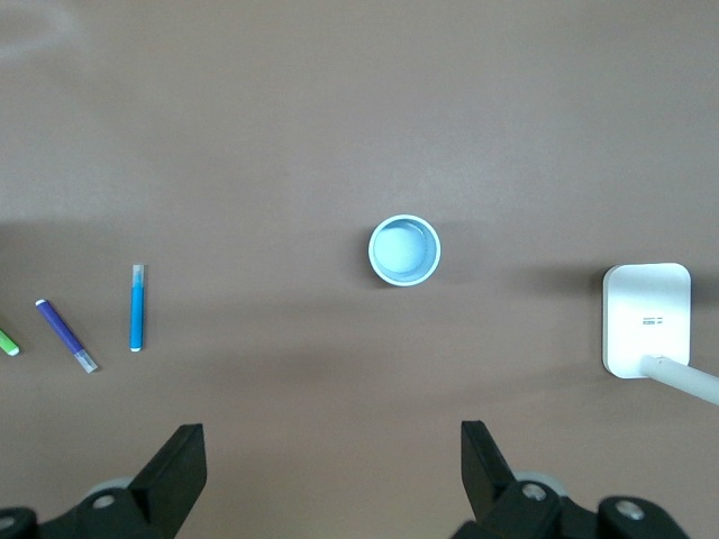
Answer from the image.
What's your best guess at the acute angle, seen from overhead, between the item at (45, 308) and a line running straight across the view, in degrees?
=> 55 degrees
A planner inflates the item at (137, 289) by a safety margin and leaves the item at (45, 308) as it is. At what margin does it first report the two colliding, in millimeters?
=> 63 millimetres
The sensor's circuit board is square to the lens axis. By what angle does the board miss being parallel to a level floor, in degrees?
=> 5 degrees
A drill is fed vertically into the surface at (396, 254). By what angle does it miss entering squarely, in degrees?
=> 1 degree
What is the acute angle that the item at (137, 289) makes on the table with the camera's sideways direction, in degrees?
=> 87 degrees
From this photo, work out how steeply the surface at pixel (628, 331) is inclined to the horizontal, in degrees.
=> 0 degrees
